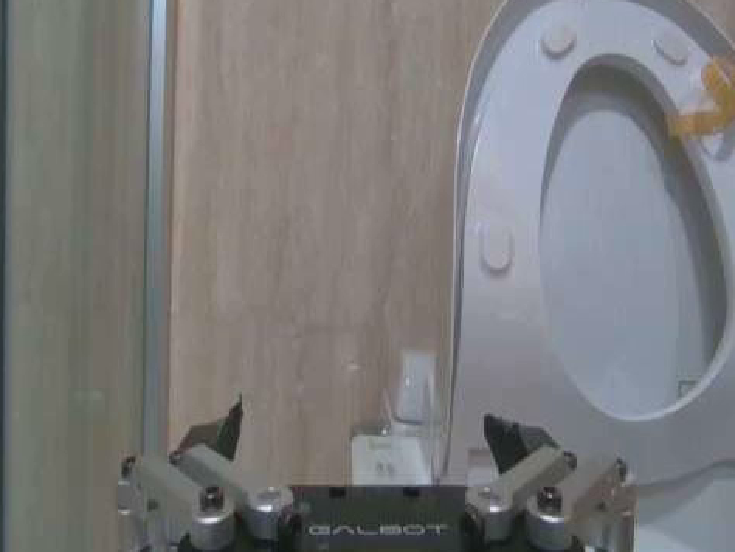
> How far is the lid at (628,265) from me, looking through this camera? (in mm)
roughly 596 mm
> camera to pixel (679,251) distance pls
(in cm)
roughly 59 cm
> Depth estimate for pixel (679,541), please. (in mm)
roughly 560 mm
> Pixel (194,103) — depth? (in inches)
roughly 30 in
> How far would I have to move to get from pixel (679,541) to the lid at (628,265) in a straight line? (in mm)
roughly 231 mm
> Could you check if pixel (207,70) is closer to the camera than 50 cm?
nope
